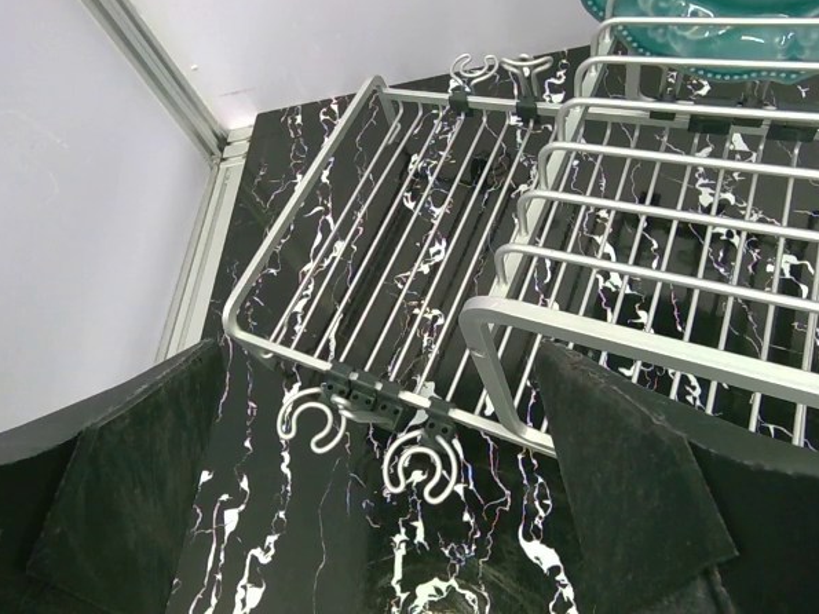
Tell me how much farther the gripper must advance to line up with the teal plate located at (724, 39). A rough figure will do. 215 millimeters
Relative to the hand, does the teal plate fall on the left or right? right
